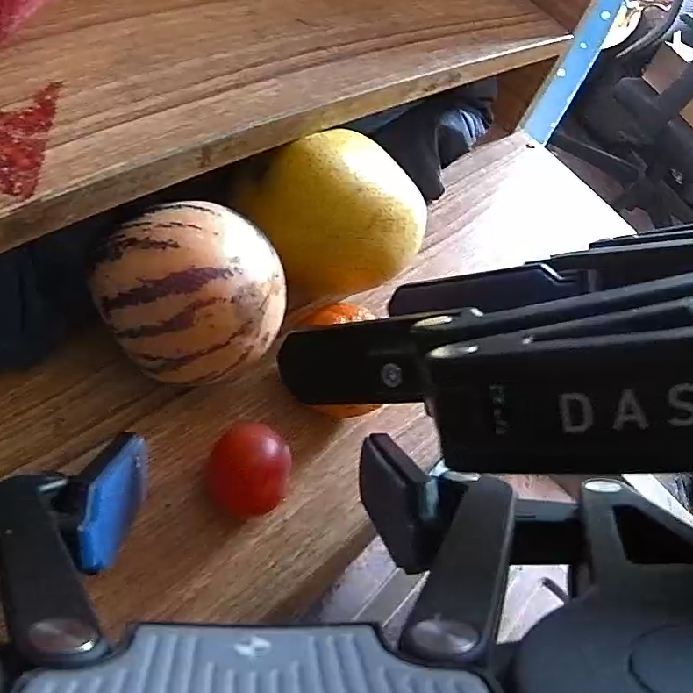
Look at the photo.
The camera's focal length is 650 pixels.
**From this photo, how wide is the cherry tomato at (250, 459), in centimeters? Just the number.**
2

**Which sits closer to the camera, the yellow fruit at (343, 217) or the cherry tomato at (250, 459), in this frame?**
cherry tomato

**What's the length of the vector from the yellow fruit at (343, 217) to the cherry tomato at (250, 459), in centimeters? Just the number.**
7

